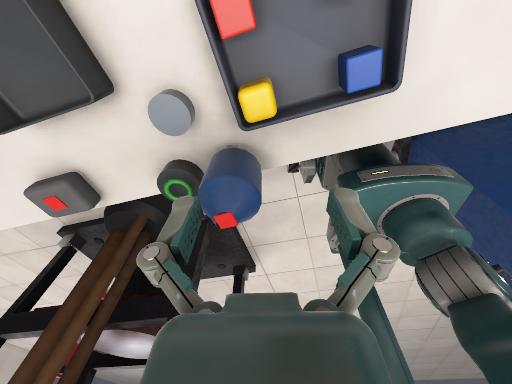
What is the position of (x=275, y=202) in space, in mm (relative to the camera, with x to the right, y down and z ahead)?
(150, 81, 1646)

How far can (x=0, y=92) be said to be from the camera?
0.873 ft

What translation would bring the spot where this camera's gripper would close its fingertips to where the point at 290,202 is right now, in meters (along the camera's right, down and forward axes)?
(0.261, 0.075, 1.523)

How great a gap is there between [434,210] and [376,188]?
0.128 m

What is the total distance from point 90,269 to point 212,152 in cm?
124.0

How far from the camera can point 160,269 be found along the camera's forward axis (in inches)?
3.26

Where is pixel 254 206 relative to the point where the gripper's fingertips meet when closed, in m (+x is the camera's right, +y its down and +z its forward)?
(-0.006, 0.012, 0.135)

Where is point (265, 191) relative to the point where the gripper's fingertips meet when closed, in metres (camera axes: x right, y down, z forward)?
(0.066, -0.009, 1.460)

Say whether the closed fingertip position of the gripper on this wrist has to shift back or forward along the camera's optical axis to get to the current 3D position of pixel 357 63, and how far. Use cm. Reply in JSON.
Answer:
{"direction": "forward", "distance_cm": 8.7}

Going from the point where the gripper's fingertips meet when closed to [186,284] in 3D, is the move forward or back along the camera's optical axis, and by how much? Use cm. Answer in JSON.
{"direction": "back", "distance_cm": 4.3}

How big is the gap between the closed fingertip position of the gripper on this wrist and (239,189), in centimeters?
12.1

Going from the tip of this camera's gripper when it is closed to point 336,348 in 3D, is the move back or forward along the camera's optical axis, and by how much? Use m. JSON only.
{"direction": "back", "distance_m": 0.072}

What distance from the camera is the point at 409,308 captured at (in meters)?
2.738

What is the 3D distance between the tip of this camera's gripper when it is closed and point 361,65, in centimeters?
18.4

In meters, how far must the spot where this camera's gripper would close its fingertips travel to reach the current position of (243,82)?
0.188

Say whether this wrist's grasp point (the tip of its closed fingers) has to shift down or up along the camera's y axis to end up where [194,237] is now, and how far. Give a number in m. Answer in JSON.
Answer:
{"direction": "down", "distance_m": 0.018}

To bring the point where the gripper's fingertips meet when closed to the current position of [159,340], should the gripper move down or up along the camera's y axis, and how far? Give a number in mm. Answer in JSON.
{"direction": "down", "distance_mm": 31}

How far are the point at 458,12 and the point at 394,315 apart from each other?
11.965 feet

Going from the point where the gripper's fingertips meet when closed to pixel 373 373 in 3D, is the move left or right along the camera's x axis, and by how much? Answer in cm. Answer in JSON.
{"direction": "right", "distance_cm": 2.0}

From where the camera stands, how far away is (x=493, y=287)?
13.82 inches
